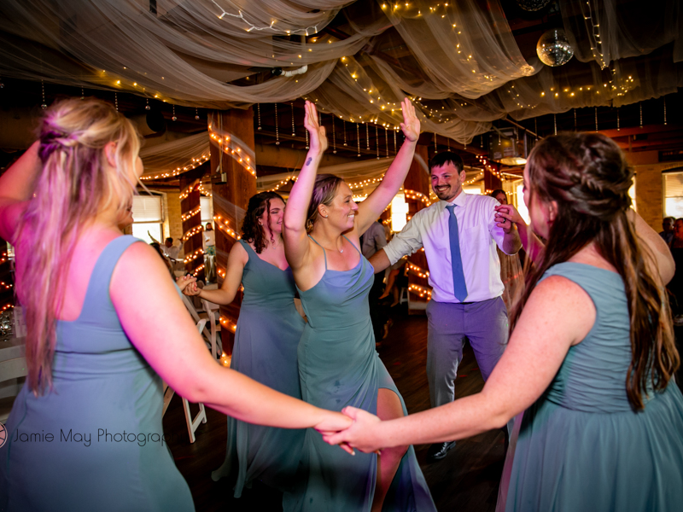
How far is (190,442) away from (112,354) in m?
2.51

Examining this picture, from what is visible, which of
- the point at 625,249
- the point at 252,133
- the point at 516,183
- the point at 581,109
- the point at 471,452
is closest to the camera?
the point at 625,249

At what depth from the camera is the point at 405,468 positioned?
6.57 feet

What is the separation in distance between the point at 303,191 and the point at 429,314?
1550 millimetres

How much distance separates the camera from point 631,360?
1.05m

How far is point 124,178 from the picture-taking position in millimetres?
1028

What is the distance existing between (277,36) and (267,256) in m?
1.52

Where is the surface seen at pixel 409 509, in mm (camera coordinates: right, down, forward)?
(285, 1062, 2013)

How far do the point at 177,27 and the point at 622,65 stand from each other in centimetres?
385

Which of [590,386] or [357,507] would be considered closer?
[590,386]

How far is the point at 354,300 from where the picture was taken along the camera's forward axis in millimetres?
2020

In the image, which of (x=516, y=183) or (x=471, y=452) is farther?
(x=516, y=183)

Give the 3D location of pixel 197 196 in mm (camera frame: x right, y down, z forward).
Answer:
(-2974, -1227, 9896)

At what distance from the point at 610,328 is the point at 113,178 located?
1102mm

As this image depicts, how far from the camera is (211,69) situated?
132 inches

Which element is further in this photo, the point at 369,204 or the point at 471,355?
the point at 471,355

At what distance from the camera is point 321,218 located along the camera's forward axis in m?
2.14

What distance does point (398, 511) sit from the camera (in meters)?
2.02

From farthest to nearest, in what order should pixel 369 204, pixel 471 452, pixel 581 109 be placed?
pixel 581 109
pixel 471 452
pixel 369 204

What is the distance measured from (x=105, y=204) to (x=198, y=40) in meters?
2.20

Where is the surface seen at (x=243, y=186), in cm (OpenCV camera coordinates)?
(-92, -65, 450)

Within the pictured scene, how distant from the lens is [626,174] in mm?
1066

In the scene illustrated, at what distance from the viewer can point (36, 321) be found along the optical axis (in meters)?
0.95
